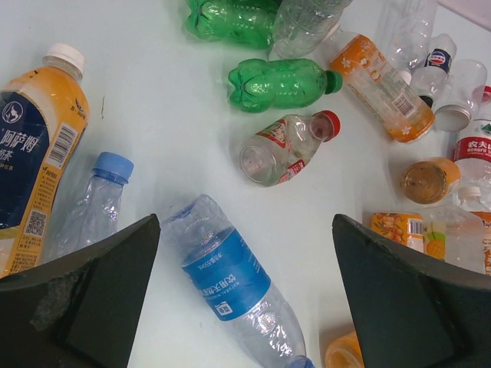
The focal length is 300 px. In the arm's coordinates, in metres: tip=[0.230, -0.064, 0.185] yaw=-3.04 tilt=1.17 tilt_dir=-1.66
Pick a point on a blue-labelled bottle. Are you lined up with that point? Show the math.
Blue-labelled bottle: pixel (235, 287)
Going straight down, the gripper lands at: (183, 240)
Gap right in the image ≈ 0.044 m
Gap up in the image ≈ -0.041 m
Image right, in the arm's axes = (cos(yaw), sin(yaw)) = (cos(-3.04), sin(-3.04)) = (-0.995, -0.101)
Image up, in the arm's axes = (-sin(yaw), cos(yaw)) = (0.101, -0.995)
Move = gap right × image right + gap up × image up = 0.044 × (-0.995, -0.101) + (-0.041) × (0.101, -0.995) = (-0.048, 0.036) m
Goal = tip + move = (0.230, -0.064) + (-0.048, 0.036) = (0.182, -0.028) m
Distance to move = √((-0.048)² + 0.036²) = 0.060 m
Lined up (within 0.02 m)? 0.060 ≥ 0.02, so no
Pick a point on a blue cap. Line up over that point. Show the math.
Blue cap: pixel (110, 162)
Going straight down, the gripper lands at: (183, 240)
Gap right in the image ≈ -0.069 m
Gap up in the image ≈ 0.067 m
Image right, in the arm's axes = (cos(yaw), sin(yaw)) = (cos(-3.04), sin(-3.04)) = (-0.995, -0.101)
Image up, in the arm's axes = (-sin(yaw), cos(yaw)) = (0.101, -0.995)
Move = gap right × image right + gap up × image up = -0.069 × (-0.995, -0.101) + 0.067 × (0.101, -0.995) = (0.075, -0.060) m
Goal = tip + move = (0.230, -0.064) + (0.075, -0.060) = (0.305, -0.124) m
Distance to move = √(0.075² + (-0.060)²) = 0.096 m
Lined up before moving (within 0.02 m)? 0.096 ≥ 0.02, so no
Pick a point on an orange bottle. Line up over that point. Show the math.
Orange bottle: pixel (354, 57)
Going straight down, the gripper lands at: (183, 240)
Gap right in the image ≈ 0.220 m
Gap up in the image ≈ 0.255 m
Image right, in the arm's axes = (cos(yaw), sin(yaw)) = (cos(-3.04), sin(-3.04)) = (-0.995, -0.101)
Image up, in the arm's axes = (-sin(yaw), cos(yaw)) = (0.101, -0.995)
Move = gap right × image right + gap up × image up = 0.220 × (-0.995, -0.101) + 0.255 × (0.101, -0.995) = (-0.193, -0.276) m
Goal = tip + move = (0.230, -0.064) + (-0.193, -0.276) = (0.037, -0.340) m
Distance to move = √((-0.193)² + (-0.276)²) = 0.337 m
Lined up before moving (within 0.02 m)? 0.337 ≥ 0.02, so no
